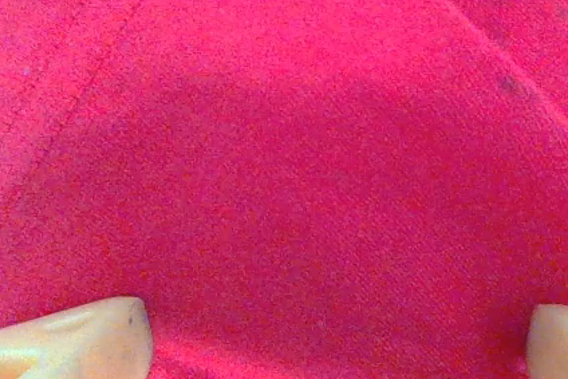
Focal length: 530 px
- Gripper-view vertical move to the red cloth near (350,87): up
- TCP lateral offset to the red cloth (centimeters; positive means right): +0.2
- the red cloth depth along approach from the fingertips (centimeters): 1.8
